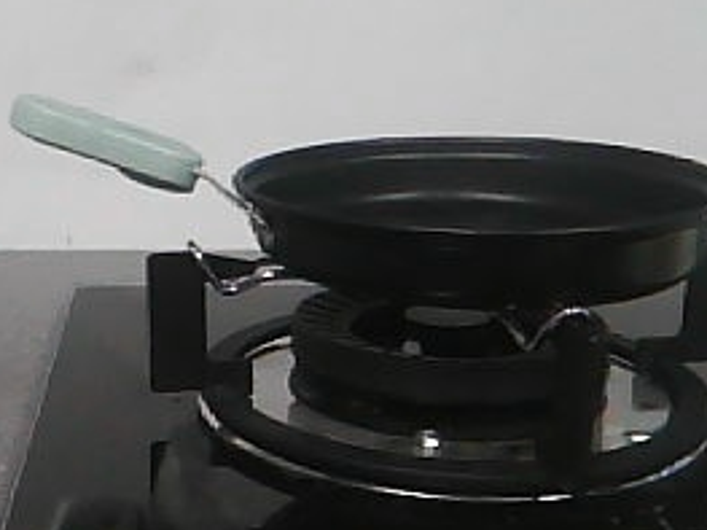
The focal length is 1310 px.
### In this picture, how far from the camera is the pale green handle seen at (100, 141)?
39.0 cm.

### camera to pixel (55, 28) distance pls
69.1 cm.

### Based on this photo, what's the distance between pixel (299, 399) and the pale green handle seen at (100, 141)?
12.0 cm.

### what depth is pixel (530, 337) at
41.9 cm.

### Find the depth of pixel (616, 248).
40.9 cm.

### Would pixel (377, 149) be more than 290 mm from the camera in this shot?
Yes.

